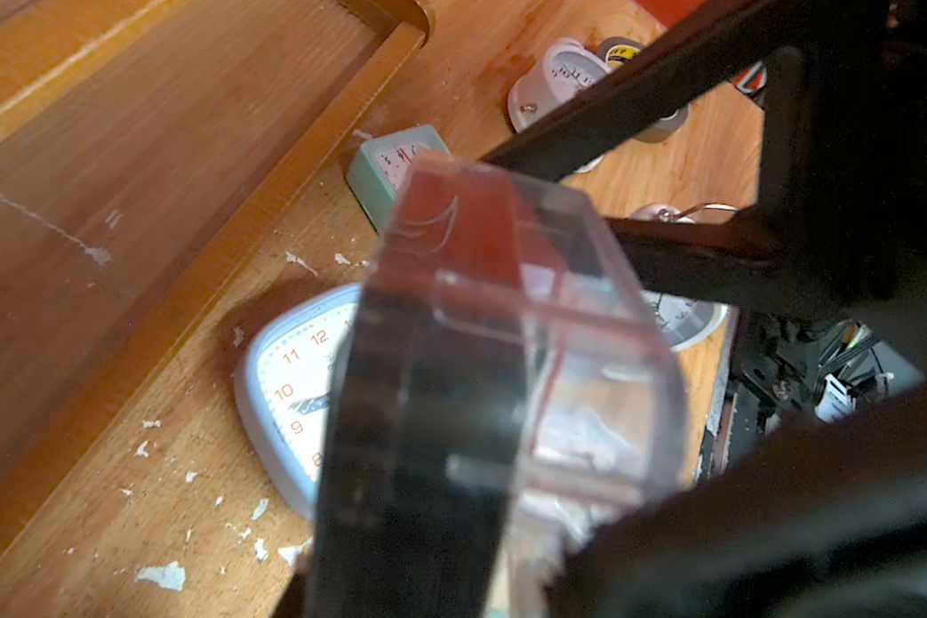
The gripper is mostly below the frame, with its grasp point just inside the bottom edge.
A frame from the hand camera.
(1) What's the camera's distance to the small white square clock at x=379, y=171? In centimeters, please. No need to be exact. Spell it out.
Solution: thirty-five centimetres
(2) Which direction, left or right, aligns the end effector with the small white square clock at x=379, y=171?
Solution: left
